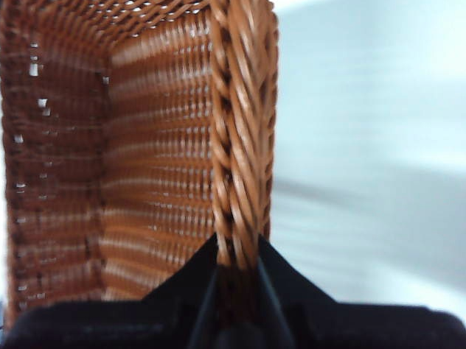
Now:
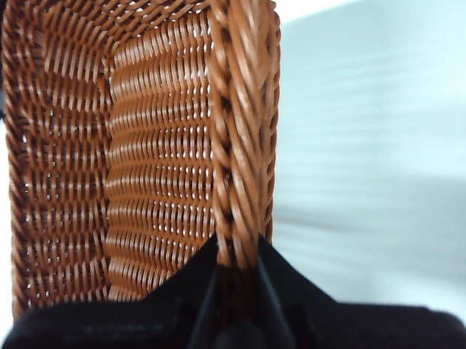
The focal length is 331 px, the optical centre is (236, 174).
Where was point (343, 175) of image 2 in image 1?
[379, 119]
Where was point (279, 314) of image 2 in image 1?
on the gripper
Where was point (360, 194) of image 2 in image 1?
[398, 140]
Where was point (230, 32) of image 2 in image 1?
moved
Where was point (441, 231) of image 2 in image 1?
out of view
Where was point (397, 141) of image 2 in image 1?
[447, 83]
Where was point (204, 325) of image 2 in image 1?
on the gripper
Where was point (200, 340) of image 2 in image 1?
on the gripper
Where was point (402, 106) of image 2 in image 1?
[456, 43]
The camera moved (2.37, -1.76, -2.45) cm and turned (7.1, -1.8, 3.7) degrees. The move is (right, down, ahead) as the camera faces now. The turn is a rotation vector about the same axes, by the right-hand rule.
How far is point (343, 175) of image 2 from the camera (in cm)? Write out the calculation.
Match in image 1: (379, 119)
Lens distortion: small
With the camera's turn undone = (379, 119) rotated by (-7.1, 1.8, -3.7) degrees = (387, 151)
Disparity in x = 387 - 343 = 44 px
Pixels from centre = 387 - 236 = 151 px
Depth = (focal length × move right - pixels from centre × move ahead) / disparity = (331 × 2.37 - 151 × (-2.45)) / 44 = (784.47 - (-369.95)) / 44 = 1154.42 / 44 = 26.2 cm
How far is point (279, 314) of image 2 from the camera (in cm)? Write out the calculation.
Match in image 1: it moves with the camera, so can't triangulate
Depth by eye ≈ 7.5 cm
